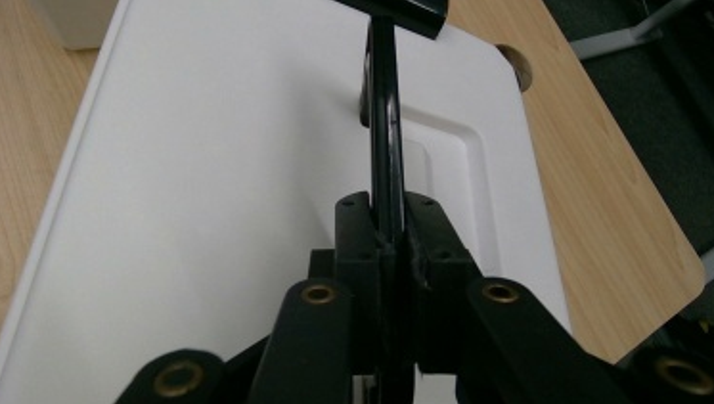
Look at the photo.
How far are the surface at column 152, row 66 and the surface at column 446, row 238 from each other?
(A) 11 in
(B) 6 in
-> B
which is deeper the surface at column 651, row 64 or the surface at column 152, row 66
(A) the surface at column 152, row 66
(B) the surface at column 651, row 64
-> B
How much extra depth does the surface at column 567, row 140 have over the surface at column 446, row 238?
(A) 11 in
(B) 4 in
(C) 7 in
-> A
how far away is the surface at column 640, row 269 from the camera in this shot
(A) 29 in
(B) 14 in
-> B
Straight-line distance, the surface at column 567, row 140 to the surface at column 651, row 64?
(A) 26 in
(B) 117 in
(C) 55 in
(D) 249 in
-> C
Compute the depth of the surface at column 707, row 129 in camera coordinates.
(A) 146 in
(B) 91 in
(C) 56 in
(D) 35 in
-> C
